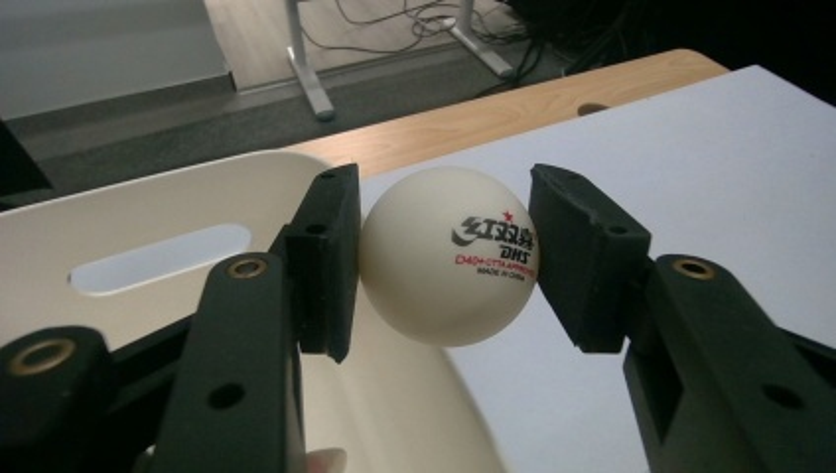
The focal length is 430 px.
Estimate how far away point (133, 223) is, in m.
0.193
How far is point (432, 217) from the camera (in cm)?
9.8
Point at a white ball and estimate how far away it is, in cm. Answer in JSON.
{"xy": [448, 237], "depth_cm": 9.6}
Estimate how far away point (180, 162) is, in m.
1.391
